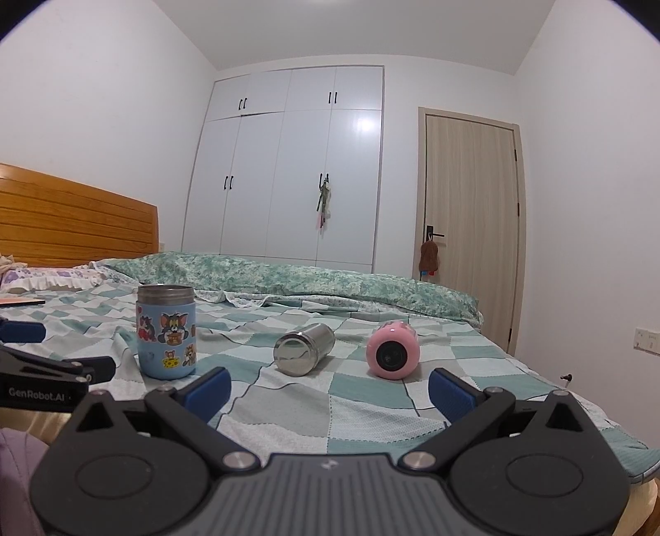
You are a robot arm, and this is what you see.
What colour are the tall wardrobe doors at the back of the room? White
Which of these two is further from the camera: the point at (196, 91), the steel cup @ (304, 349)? The point at (196, 91)
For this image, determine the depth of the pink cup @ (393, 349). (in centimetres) 44 centimeters
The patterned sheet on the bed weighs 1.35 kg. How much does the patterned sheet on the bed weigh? The patterned sheet weighs 1.35 kg.
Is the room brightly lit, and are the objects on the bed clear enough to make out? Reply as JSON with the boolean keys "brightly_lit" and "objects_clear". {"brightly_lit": true, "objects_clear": true}
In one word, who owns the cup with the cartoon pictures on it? Unknown
